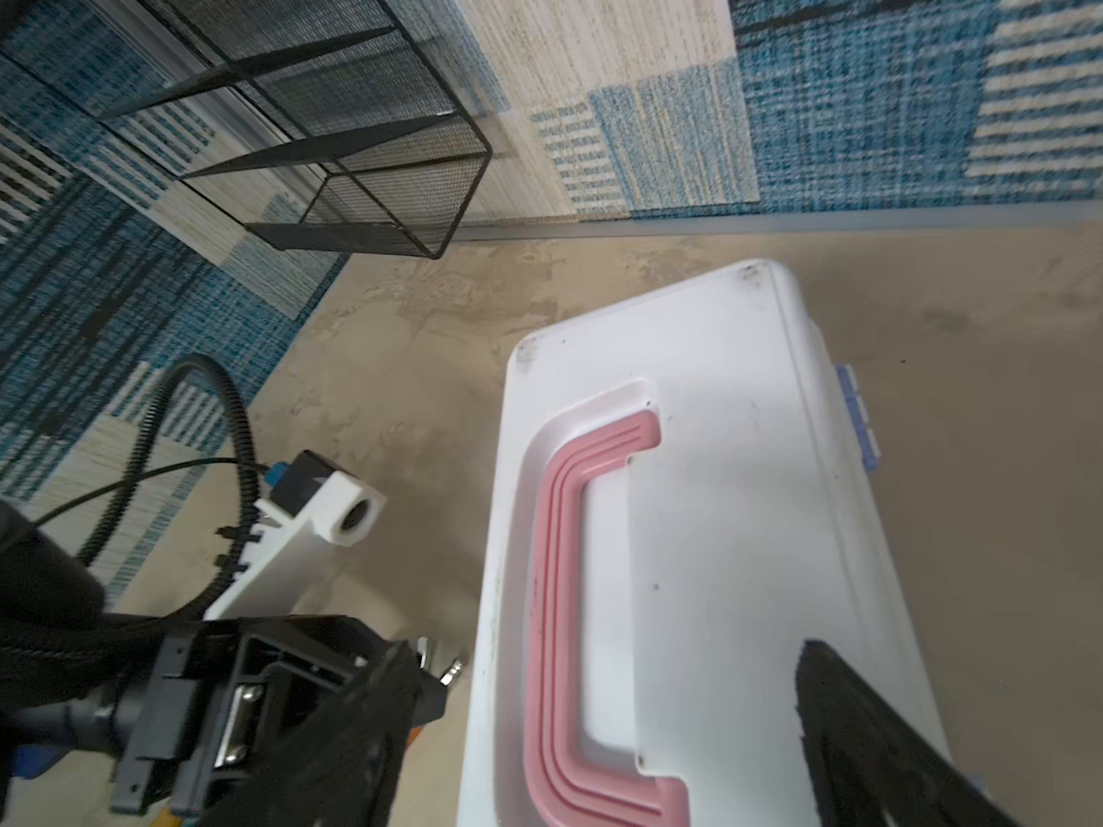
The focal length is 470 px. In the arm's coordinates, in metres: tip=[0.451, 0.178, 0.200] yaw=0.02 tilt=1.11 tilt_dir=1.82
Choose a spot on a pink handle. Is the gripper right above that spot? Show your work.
Pink handle: pixel (582, 794)
Going straight down, the gripper lands at: (676, 694)
Error right in the image ~ -0.032 m
Error up in the image ~ -0.022 m
Image right, in the arm's axes = (cos(yaw), sin(yaw)) = (cos(0.02), sin(0.02)) = (1.000, 0.020)
Image up, in the arm's axes = (-sin(yaw), cos(yaw)) = (-0.020, 1.000)
Move = error right * image right + error up * image up = -0.032 * (1.000, 0.020) + (-0.022) * (-0.020, 1.000) = (-0.032, -0.023) m
Goal = tip + move = (0.451, 0.178) + (-0.032, -0.023) = (0.419, 0.155) m
Distance to move = sqrt((-0.032)**2 + (-0.023)**2) = 0.039 m
Lined up (within 0.02 m)? 0.039 >= 0.02, so no
